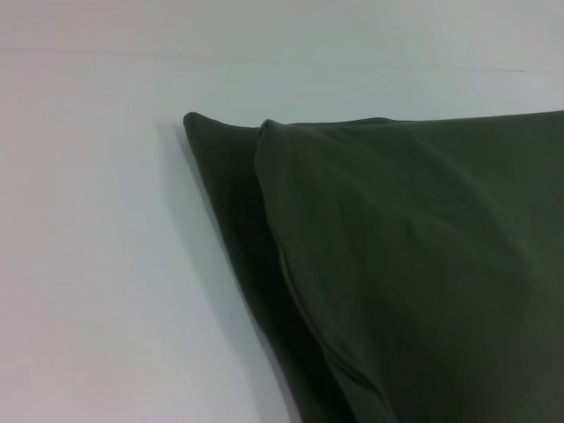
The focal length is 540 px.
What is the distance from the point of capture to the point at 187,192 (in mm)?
269

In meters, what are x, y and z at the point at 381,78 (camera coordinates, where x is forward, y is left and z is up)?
(0.395, -0.077, 0.100)

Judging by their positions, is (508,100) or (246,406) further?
(508,100)

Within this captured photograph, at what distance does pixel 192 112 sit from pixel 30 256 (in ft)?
0.386

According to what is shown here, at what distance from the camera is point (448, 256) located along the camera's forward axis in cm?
28.1

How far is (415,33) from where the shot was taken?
0.459 metres

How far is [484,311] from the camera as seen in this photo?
26.5 centimetres

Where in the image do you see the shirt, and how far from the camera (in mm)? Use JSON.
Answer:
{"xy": [423, 263], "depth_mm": 272}

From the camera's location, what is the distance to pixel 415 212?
0.978 feet

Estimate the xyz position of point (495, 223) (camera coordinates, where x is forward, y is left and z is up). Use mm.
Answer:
(313, -127, -5)

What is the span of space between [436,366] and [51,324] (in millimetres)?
161

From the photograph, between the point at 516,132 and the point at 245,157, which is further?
the point at 516,132

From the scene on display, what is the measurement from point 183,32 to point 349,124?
4.93 inches

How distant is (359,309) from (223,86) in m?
0.165

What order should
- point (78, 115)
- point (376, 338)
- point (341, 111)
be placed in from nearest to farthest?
point (376, 338) < point (78, 115) < point (341, 111)

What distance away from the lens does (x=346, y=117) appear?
350mm

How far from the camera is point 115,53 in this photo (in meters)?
0.322

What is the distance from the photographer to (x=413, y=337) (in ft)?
0.800
